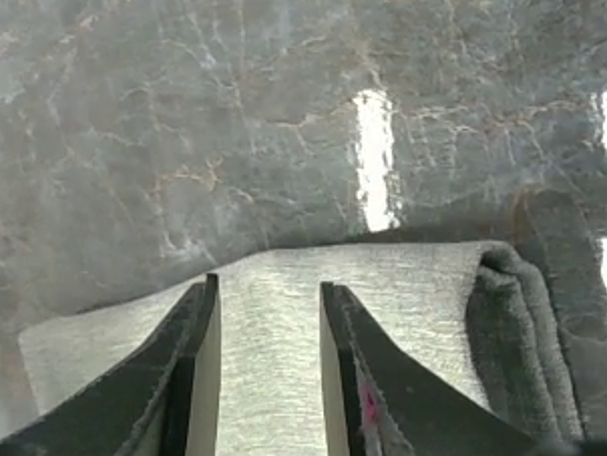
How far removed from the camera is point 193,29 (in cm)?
24.3

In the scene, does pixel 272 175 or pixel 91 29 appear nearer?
pixel 272 175

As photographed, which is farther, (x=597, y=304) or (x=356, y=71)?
(x=356, y=71)

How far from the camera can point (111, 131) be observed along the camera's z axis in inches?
11.41

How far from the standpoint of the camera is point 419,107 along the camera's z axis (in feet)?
0.625

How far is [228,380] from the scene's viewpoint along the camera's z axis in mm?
257

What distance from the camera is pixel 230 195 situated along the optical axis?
25.0 cm

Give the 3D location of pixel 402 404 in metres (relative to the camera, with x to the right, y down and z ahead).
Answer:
(0.011, 0.020, 0.090)

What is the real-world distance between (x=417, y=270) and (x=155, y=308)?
0.119m

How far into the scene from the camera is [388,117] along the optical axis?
0.649ft

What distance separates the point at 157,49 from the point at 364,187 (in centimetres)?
9.6

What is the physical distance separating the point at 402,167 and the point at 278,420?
0.311 feet

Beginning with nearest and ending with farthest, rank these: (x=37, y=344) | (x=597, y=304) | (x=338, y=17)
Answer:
(x=597, y=304) → (x=338, y=17) → (x=37, y=344)

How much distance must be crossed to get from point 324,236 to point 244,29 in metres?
0.065

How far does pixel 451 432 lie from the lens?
3.19 inches

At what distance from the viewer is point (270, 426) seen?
25.0cm

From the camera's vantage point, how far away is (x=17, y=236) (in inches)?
14.56

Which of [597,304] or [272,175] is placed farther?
[272,175]

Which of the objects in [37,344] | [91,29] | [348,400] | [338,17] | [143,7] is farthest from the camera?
[37,344]

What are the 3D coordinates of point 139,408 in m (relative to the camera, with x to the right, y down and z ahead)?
(-0.019, 0.020, 0.089)

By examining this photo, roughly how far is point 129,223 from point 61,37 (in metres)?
0.079

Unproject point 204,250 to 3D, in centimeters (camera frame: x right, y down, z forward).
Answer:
(-3.4, 0.7, 26.6)

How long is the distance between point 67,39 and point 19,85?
0.049m
